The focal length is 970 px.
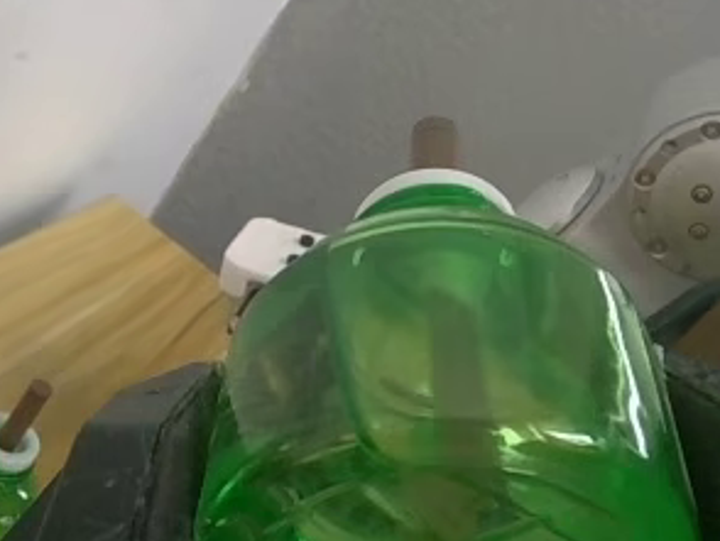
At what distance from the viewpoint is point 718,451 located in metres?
0.081

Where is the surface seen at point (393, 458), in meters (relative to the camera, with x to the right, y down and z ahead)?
(0.002, 0.014, 0.073)

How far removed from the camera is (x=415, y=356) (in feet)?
0.263

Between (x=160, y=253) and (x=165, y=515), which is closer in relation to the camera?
(x=165, y=515)

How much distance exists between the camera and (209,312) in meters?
0.521

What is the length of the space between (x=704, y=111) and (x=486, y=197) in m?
0.162

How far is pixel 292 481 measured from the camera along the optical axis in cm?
7.7

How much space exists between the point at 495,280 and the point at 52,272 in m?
0.417

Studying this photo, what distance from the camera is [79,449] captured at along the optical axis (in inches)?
3.13

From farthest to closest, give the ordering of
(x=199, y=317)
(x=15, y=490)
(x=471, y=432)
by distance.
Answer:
1. (x=199, y=317)
2. (x=15, y=490)
3. (x=471, y=432)

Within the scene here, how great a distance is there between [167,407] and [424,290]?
0.025m

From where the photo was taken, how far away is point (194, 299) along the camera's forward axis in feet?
1.733

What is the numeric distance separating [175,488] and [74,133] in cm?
49.4

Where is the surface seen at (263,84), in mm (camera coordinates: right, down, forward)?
(-77, -146, 765)

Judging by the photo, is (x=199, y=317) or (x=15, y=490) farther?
(x=199, y=317)

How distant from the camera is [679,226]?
27.4 cm

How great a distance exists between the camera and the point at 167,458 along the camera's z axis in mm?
79

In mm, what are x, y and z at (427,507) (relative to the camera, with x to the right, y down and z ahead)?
(5, 19, 77)

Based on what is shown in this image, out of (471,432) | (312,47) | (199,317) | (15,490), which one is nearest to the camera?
(471,432)

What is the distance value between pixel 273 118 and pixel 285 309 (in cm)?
69.5

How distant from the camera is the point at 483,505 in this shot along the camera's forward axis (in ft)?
0.250

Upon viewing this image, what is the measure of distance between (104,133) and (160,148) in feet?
0.397

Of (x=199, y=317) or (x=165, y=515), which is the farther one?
(x=199, y=317)
